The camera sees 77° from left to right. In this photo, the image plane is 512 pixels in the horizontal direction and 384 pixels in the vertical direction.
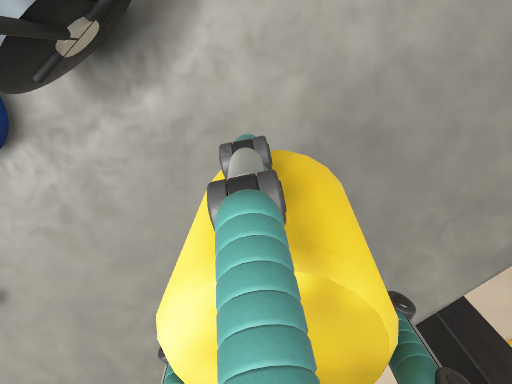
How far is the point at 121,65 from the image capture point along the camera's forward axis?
312 mm

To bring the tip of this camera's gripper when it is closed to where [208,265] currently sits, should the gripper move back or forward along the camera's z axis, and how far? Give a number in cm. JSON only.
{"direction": "back", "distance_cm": 7.1}

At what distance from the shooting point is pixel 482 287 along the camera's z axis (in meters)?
1.483

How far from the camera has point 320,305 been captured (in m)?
0.102

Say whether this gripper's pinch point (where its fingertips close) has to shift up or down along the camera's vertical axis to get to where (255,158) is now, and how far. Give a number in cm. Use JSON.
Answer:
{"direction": "up", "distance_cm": 4.2}

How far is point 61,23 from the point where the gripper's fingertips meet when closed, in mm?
196

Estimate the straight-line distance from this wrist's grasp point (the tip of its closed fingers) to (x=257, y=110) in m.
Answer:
0.199

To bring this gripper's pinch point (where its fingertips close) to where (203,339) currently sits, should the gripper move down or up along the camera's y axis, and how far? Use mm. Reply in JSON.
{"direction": "down", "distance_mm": 21}

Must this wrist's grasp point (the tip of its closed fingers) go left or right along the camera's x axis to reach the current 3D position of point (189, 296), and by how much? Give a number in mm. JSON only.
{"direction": "left", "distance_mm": 29}

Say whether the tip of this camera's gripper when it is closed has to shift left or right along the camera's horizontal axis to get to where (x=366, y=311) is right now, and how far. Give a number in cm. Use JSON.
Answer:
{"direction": "right", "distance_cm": 2.8}

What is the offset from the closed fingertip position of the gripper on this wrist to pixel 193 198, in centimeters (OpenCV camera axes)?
(-8.0, -2.3, 19.7)

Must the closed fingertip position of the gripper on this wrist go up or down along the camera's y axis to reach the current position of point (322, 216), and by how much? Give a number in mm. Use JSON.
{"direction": "up", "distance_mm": 22}

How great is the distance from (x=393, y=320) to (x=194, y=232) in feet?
0.265

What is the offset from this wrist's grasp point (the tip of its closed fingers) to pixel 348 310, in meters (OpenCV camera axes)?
(0.023, 0.007, -0.071)

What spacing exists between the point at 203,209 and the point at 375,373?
9.5 cm

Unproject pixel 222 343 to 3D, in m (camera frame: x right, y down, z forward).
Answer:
(-0.005, 0.024, 0.051)

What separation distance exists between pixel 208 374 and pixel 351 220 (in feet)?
0.274

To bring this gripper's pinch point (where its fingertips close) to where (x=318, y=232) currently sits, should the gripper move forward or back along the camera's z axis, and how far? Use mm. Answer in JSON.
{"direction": "back", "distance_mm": 65}

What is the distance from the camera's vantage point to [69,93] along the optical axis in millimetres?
320

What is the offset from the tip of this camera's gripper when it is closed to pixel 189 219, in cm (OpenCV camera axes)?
(-8.6, 0.2, 20.7)
